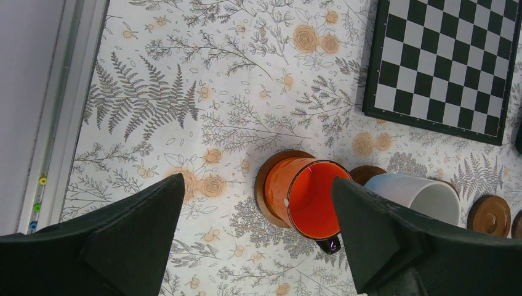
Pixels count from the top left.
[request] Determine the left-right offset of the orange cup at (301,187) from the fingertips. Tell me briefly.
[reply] That's 5.7 centimeters to the right.
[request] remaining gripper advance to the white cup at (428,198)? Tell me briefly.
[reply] Approx. 8.6 centimeters.
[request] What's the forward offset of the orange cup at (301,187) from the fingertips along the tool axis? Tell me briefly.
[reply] Around 11.7 centimeters forward.
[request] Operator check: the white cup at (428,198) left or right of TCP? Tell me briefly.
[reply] I'm going with right.
